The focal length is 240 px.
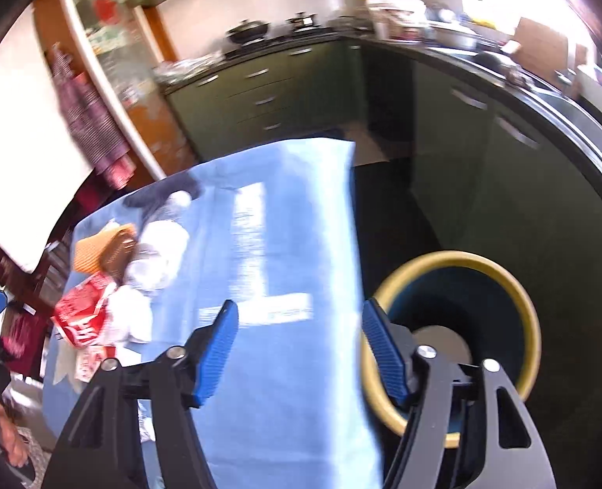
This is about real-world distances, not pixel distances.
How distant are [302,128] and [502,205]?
1.568m

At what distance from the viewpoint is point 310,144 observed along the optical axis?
1.224ft

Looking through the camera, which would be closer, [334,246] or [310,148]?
[334,246]

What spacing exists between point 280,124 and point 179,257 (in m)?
1.648

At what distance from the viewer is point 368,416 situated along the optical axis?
0.172 metres

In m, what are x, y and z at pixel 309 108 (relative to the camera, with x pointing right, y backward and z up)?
(0.068, -1.574, 0.999)

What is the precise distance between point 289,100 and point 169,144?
2.942 ft

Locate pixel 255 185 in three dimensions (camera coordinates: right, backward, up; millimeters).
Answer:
(-65, -335, 85)

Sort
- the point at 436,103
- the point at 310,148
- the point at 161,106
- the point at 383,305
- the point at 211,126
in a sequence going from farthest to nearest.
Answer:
the point at 211,126 → the point at 161,106 → the point at 436,103 → the point at 310,148 → the point at 383,305

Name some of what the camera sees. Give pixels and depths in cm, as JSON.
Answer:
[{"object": "bin", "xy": [456, 340], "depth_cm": 30.0}]

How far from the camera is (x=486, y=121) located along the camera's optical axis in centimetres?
40.1

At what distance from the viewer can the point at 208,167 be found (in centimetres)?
38.0

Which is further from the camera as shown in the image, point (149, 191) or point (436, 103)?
point (436, 103)

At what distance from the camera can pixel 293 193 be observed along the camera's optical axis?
308 millimetres

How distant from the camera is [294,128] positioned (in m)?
1.698

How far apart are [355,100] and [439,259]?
5.518ft

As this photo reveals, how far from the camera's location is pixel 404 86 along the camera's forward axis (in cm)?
76.0

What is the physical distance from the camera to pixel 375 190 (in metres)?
1.259
